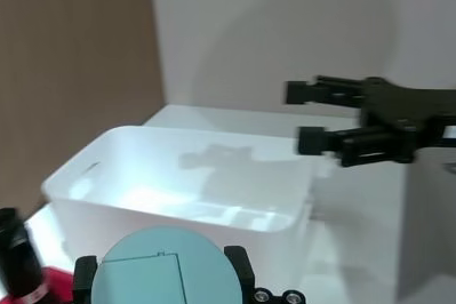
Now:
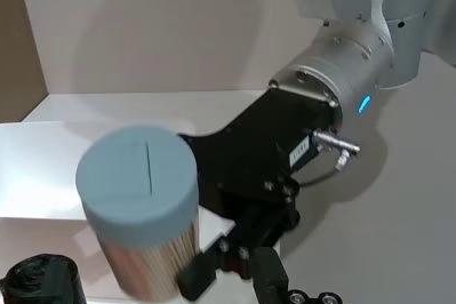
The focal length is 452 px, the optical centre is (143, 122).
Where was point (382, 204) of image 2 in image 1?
out of view
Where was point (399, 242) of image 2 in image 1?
out of view
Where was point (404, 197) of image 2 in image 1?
out of view
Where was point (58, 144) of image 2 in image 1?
[177, 150]
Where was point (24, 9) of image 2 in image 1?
[154, 21]
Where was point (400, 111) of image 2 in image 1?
out of view
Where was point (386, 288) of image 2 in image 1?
out of view
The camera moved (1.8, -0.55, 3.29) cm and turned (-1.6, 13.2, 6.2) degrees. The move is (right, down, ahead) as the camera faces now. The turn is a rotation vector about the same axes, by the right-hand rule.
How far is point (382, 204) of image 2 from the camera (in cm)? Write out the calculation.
Same point in image 1: out of view, so can't triangulate
Depth by eye ≈ 93.2 cm
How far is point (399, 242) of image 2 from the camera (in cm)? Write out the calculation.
Same point in image 1: out of view, so can't triangulate
Depth by eye ≈ 96.7 cm
